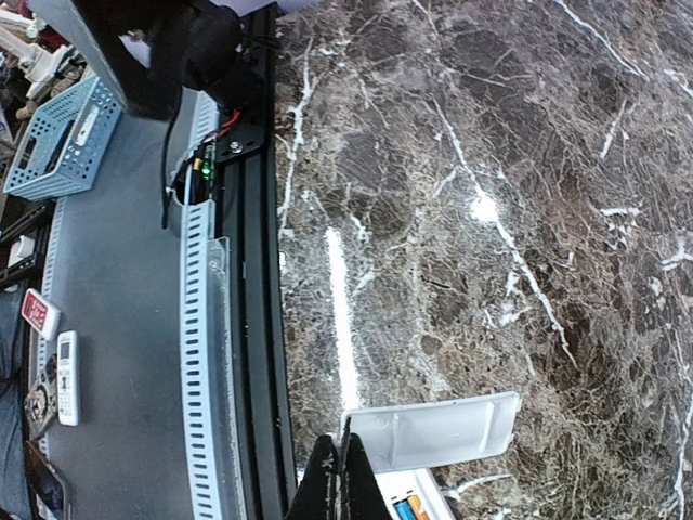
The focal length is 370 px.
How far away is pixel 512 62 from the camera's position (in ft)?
1.066

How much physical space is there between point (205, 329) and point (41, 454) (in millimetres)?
433

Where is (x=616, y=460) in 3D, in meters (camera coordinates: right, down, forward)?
(0.218, 0.155, 0.202)

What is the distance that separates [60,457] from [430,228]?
60.7 centimetres

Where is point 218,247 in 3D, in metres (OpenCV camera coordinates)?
(-0.126, -0.014, 0.381)

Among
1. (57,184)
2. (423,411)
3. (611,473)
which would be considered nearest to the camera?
(423,411)

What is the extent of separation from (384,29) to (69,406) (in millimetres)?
639

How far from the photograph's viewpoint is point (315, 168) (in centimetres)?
37.0

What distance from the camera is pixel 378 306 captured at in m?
0.309

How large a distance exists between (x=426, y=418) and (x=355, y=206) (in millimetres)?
262

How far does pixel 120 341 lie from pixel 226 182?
0.787 feet

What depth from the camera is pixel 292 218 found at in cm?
36.3

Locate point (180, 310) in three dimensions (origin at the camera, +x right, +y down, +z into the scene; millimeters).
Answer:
(-171, 54, 380)

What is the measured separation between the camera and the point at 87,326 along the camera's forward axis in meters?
0.439

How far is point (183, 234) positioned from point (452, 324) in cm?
31.0

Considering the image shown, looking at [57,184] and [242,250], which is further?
[57,184]

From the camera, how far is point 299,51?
438 mm

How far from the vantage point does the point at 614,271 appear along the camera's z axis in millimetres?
243

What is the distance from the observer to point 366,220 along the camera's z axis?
334mm

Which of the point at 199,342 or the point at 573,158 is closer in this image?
the point at 573,158

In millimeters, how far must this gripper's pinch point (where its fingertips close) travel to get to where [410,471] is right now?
189

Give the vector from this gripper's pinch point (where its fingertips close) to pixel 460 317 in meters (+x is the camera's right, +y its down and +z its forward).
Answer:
(0.098, -0.007, 0.188)

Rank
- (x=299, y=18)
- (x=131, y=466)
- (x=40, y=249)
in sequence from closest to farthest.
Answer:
(x=131, y=466)
(x=299, y=18)
(x=40, y=249)

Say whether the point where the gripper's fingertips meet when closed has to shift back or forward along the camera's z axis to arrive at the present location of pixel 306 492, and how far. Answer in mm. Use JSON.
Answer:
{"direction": "back", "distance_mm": 29}

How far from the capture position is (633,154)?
0.257m

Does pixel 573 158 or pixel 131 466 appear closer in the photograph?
pixel 573 158

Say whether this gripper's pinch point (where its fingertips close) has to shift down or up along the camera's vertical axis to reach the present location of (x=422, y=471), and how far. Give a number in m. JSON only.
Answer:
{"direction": "down", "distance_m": 0.105}
